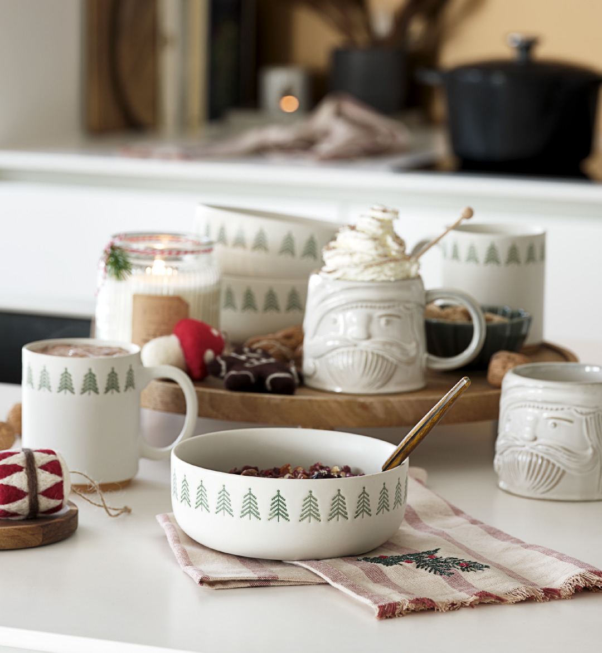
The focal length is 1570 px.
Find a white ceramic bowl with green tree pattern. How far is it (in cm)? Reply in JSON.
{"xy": [286, 500], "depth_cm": 100.1}
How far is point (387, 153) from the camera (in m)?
2.778
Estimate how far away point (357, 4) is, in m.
3.420
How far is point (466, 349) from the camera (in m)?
1.300
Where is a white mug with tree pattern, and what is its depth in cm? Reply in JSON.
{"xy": [95, 409], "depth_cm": 113.2}
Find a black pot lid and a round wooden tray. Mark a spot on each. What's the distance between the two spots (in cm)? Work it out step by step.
Black pot lid: pixel (523, 67), depth ≈ 243.6 cm
Round wooden tray: pixel (344, 405), depth ≈ 120.5 cm
Offset in the image plane ≈ 56.0 cm
Depth offset = 243.6 - 120.5 = 123.1 cm
Distance = √(offset in the image plane² + depth offset²) = √(56.0² + 123.1²) = 135.2 cm
